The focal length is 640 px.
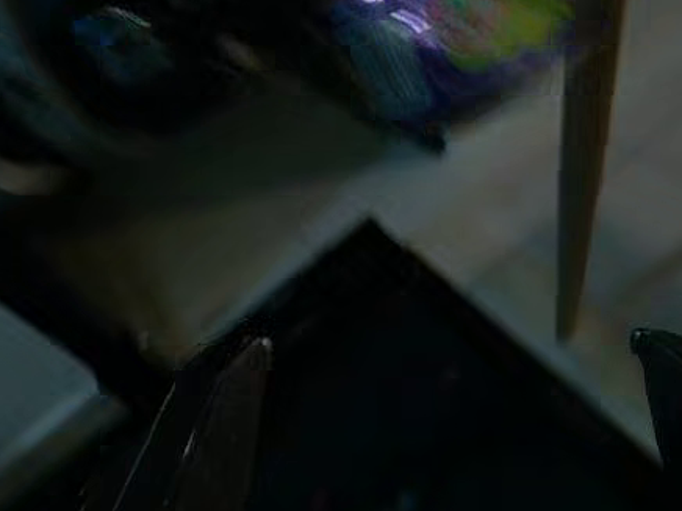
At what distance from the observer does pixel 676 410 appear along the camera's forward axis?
8.9cm

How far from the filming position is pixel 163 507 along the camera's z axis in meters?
0.070

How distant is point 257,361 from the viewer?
0.360ft

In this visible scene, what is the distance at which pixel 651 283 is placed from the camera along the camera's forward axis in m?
0.858

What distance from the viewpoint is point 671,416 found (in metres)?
0.091

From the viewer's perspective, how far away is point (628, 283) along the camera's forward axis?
0.874 metres

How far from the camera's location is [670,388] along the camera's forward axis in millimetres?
92

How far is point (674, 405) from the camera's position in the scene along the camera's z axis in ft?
0.294
